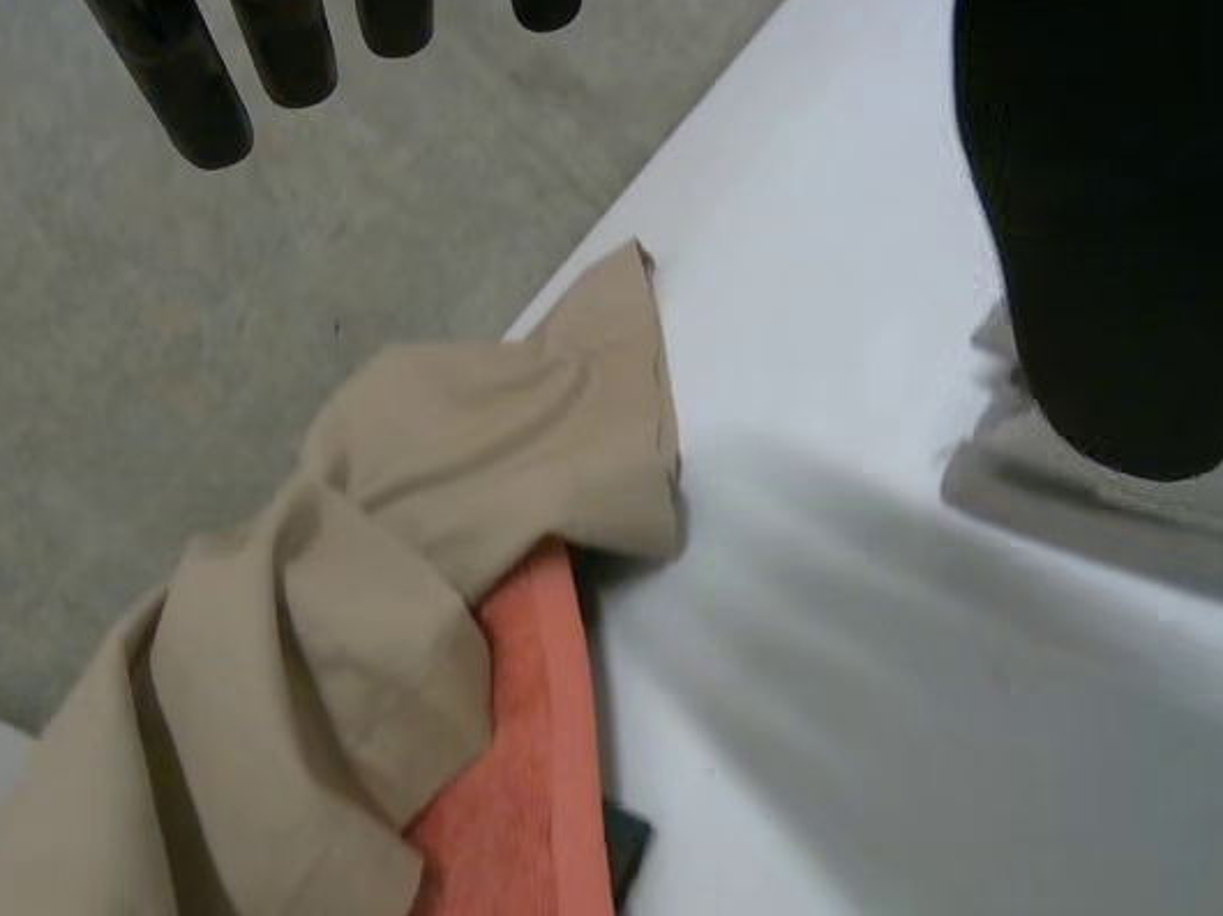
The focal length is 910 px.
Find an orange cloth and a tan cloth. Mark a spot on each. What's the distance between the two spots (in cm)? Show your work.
Orange cloth: pixel (520, 732), depth ≈ 29.1 cm
Tan cloth: pixel (409, 591), depth ≈ 29.9 cm
Gap across the image ≈ 5.7 cm
Depth gap = 29.9 - 29.1 = 0.8 cm
Total distance = sqrt(gap across the image^2 + depth gap^2) = sqrt(5.7^2 + 0.8^2) = 5.8 cm
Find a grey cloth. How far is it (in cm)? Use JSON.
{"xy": [1122, 499], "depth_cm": 22.6}
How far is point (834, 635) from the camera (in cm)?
26.1
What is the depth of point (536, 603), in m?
0.317
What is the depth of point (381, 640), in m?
0.291
